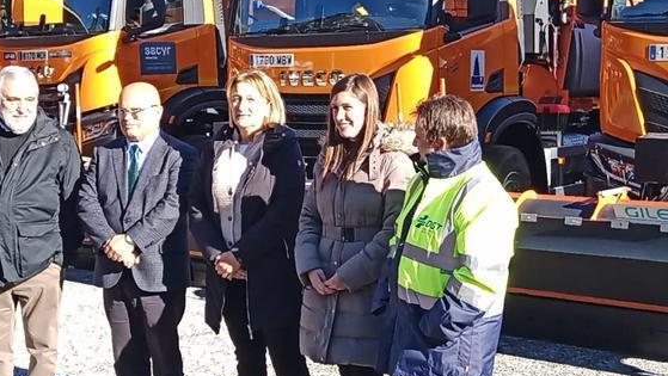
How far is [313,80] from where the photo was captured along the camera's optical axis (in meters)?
7.70

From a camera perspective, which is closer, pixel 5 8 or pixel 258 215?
pixel 258 215

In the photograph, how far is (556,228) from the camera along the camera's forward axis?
5.57m

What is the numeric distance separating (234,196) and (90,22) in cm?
598

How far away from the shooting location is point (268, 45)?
312 inches

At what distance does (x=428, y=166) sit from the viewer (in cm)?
360

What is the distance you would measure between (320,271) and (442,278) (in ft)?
1.93

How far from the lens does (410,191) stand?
3681 mm

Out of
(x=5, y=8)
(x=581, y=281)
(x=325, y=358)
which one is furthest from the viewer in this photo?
(x=5, y=8)

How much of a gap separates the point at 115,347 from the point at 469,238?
1.89 m

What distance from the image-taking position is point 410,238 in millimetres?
3586

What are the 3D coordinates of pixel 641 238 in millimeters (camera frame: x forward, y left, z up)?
(5299, -1488, -244)

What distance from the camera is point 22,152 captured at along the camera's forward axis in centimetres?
462

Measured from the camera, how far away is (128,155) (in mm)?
4592

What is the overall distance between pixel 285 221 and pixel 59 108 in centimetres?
608

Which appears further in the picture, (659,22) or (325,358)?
(659,22)

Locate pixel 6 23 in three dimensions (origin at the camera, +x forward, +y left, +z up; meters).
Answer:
(10.50, 3.18, 1.60)

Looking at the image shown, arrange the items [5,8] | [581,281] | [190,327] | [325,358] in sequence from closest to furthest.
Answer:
[325,358], [581,281], [190,327], [5,8]

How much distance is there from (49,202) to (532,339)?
9.40 feet

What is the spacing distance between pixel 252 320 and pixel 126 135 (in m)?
0.99

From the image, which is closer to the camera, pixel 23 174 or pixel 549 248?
pixel 23 174

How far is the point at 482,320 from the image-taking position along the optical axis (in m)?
3.48

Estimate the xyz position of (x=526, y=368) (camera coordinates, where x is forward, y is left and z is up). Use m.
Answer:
(5.77, -1.02, -0.96)
